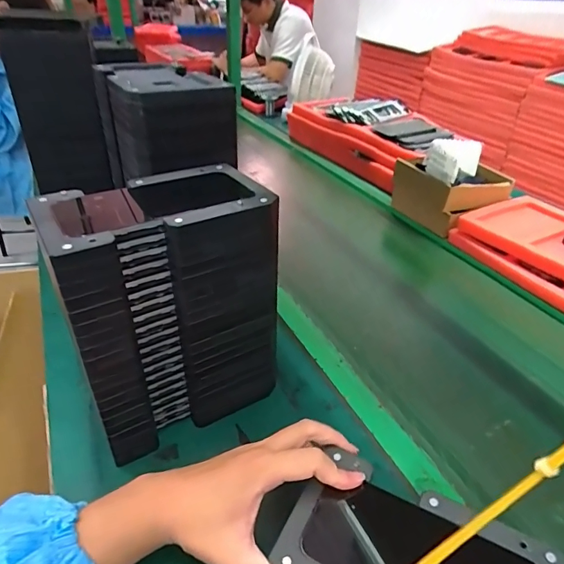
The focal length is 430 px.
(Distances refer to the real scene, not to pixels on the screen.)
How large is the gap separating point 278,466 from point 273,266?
17.2cm

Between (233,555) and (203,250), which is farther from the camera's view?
(203,250)

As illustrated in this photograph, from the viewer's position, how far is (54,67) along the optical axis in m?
0.630

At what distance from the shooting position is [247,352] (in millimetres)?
442

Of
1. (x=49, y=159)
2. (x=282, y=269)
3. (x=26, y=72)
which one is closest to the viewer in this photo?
(x=26, y=72)

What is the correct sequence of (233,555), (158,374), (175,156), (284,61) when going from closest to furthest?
(233,555) → (158,374) → (175,156) → (284,61)

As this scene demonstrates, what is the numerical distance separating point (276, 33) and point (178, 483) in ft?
8.364

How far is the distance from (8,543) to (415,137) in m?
1.094

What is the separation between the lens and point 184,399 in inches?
17.85

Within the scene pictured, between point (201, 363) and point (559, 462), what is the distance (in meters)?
0.359

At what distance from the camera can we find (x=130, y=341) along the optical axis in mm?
360

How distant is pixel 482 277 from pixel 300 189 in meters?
0.585

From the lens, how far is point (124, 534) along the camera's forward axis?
0.313 m

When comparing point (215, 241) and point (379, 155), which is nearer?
point (215, 241)

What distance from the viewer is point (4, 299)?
2.292ft

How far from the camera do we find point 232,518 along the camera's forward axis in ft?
1.040

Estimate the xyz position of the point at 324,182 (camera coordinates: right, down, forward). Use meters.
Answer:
(0.123, -0.287, 1.236)

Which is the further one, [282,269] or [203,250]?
[282,269]

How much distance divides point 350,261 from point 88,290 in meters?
0.868

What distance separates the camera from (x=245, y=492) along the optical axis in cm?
32.5

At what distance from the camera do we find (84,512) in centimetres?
33.0

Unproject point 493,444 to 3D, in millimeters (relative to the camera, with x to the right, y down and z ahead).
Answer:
(234, 180, 477)

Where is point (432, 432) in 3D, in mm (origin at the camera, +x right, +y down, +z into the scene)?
(167, 167, 478)
